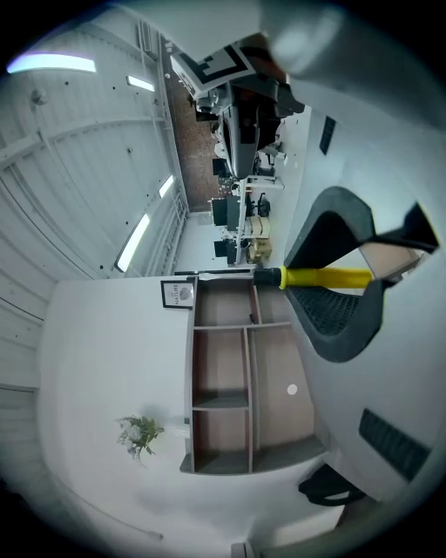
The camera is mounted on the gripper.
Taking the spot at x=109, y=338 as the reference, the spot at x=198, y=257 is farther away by 373 centimetres.
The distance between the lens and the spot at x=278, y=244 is 261 centimetres.
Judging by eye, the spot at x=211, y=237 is 477 centimetres from the camera.
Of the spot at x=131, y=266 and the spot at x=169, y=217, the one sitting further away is the spot at x=169, y=217.
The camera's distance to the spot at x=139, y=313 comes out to 69 centimetres.
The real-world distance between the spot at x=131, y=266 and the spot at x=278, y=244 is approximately 291 centimetres.
